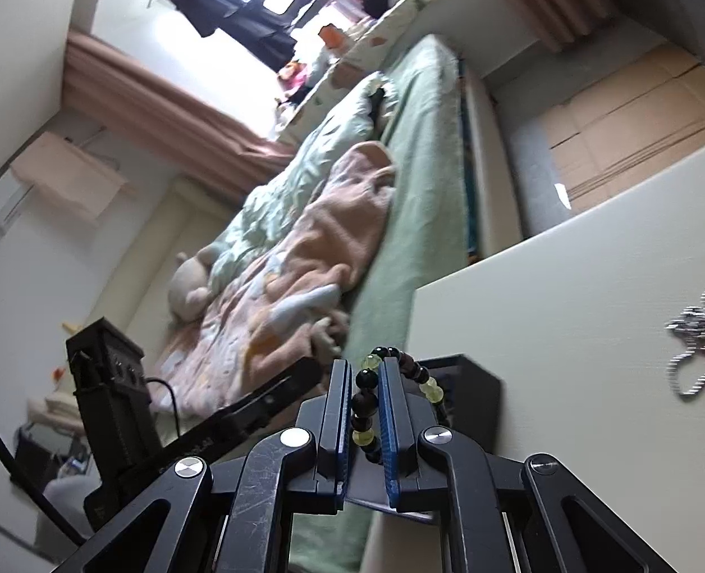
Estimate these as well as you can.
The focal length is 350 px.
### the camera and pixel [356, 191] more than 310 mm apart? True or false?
true

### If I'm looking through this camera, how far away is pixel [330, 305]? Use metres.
0.489 m

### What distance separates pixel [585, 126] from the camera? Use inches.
32.8 in

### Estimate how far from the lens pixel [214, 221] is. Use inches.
93.8 in

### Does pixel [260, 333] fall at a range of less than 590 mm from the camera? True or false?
true

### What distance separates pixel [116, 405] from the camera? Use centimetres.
14.9 cm

